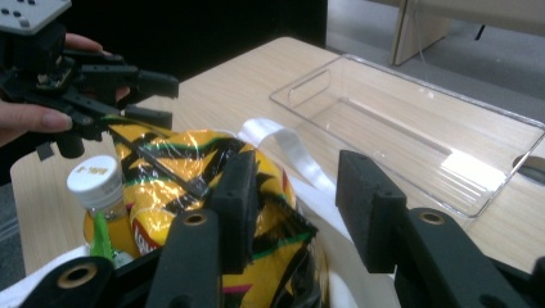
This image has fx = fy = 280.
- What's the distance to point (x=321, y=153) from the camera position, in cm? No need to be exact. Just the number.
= 39
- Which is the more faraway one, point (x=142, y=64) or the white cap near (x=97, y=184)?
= point (x=142, y=64)
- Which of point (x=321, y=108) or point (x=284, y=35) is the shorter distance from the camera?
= point (x=321, y=108)
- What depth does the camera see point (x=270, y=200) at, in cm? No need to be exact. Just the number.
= 11
